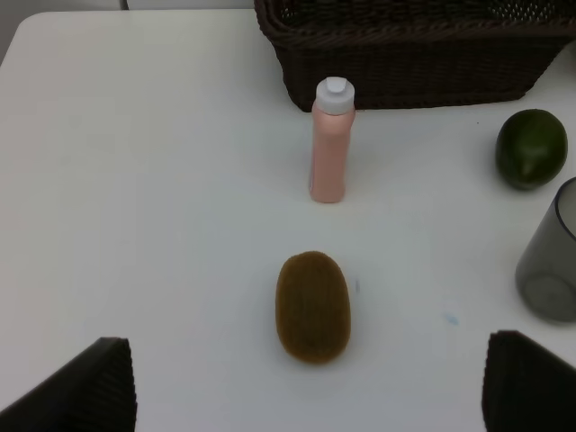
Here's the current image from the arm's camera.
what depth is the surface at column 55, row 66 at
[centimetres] 56.7 cm
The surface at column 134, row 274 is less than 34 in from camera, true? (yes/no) yes
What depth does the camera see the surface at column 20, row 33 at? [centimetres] 60.2 cm
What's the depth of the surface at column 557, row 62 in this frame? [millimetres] 577 mm
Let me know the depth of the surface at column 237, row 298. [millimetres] 411 mm
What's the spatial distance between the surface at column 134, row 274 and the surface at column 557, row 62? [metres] 0.475 m
